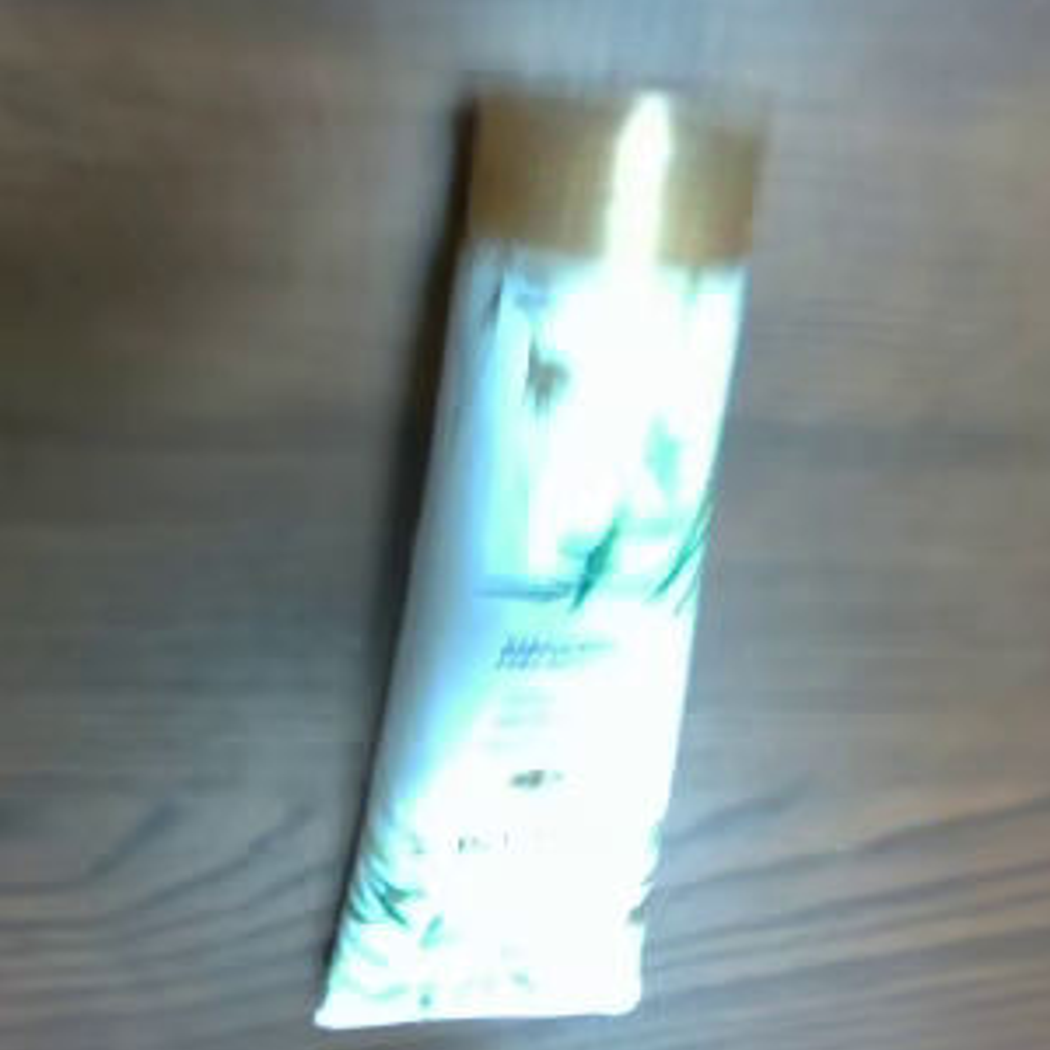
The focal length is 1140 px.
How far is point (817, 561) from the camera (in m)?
0.243
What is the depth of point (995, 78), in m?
0.214
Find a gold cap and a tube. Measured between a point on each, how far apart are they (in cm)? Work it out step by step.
Gold cap: pixel (617, 176), depth ≈ 16.6 cm
Tube: pixel (523, 768), depth ≈ 21.2 cm
Offset across the image ≈ 9.9 cm
Depth offset = 21.2 − 16.6 = 4.6 cm
Distance = √(offset across the image² + depth offset²) = √(9.9² + 4.6²) = 10.9 cm
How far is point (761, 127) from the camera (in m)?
0.212
